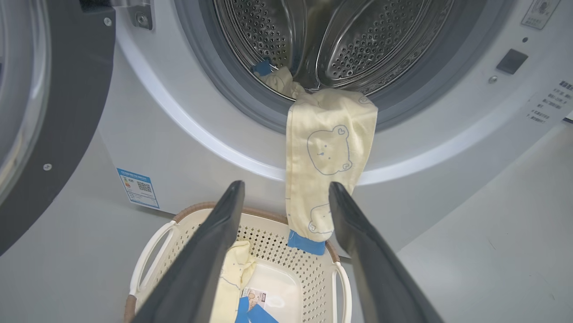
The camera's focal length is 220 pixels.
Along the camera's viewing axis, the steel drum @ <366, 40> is 52.9 centimeters out.
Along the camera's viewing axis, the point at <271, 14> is 53.0 centimeters out.
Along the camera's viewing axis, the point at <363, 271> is 6.8 centimeters out.
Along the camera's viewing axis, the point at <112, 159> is 35.1 centimeters out.
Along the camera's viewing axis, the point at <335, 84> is 58.6 centimeters out.
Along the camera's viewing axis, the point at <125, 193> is 46.1 centimeters out.
